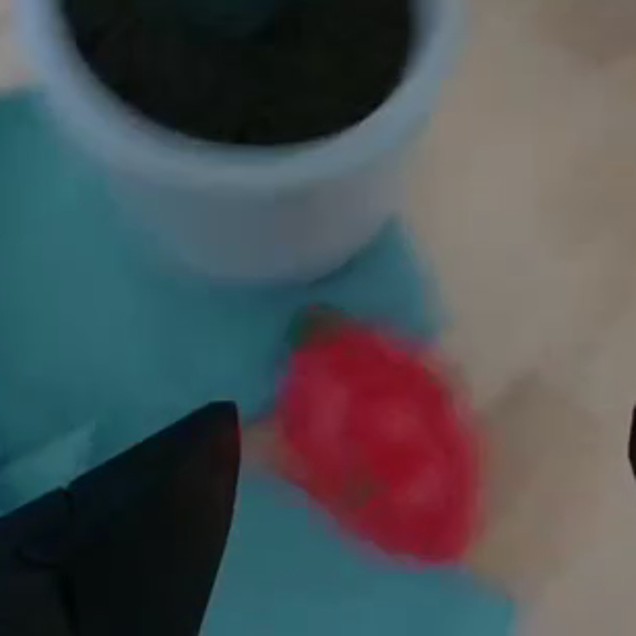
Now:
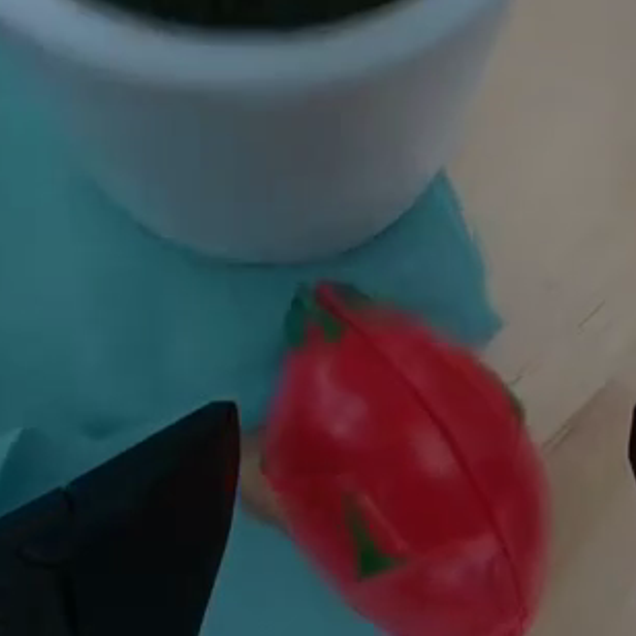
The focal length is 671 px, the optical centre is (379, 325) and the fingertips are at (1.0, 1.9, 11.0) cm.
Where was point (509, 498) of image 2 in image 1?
[456, 459]
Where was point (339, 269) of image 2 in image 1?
[322, 292]
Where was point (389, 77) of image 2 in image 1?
[349, 176]
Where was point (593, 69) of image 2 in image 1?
[507, 126]
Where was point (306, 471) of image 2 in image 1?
[306, 446]
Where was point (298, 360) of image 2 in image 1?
[295, 365]
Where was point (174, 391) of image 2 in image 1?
[198, 387]
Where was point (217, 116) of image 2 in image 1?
[233, 203]
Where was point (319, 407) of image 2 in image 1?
[312, 400]
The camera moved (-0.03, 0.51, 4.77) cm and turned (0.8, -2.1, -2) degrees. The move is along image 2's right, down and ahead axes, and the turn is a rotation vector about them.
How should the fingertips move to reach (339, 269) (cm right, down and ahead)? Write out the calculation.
In image 1: (322, 292)
Lens distortion: small
Corrected for the turn = (322, 292) rotated by (-0.8, 2.1, 2) degrees = (348, 300)
Disparity in y = 300 - 269 = 31 px
Pixels from centre = 300 - 325 = -25 px
Depth = (focal length × move down - pixels from centre × move ahead) / disparity = (671 × 0.51 - (-25) × 4.77) / 31 = (342.21 - (-119.25)) / 31 = 461.46 / 31 = 14.9 cm
Right of the camera = (x - centre x) × depth / focal length = (339 - 379) × 14.9 / 671 = -0.9 cm
Down from the camera = (y - centre y) × depth / focal length = (269 - 325) × 14.9 / 671 = -1.2 cm
From the fingertips = (right, down, depth) - fingertips = (-0.9, -1.2, 14.9) - (1.0, 1.9, 11.0) = (-1.9, -3.1, 3.9) cm
Between the fingers? no
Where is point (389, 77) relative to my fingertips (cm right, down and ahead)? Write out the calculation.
In image 1: (349, 176)
Lens distortion: small
Corrected for the turn = (349, 176) rotated by (-0.8, 2.1, 2) degrees = (379, 185)
Disparity in y = 185 - 77 = 108 px
Pixels from centre = 185 - 325 = -140 px
Depth = (focal length × move down - pixels from centre × move ahead) / disparity = (671 × 0.51 - (-140) × 4.77) / 108 = (342.21 - (-667.8)) / 108 = 1010.01 / 108 = 9.4 cm
Right of the camera = (x - centre x) × depth / focal length = (389 - 379) × 9.4 / 671 = 0.1 cm
Down from the camera = (y - centre y) × depth / focal length = (77 - 325) × 9.4 / 671 = -3.5 cm
From the fingertips = (right, down, depth) - fingertips = (0.1, -3.5, 9.4) - (1.0, 1.9, 11.0) = (-0.9, -5.4, -1.6) cm
Between the fingers? no
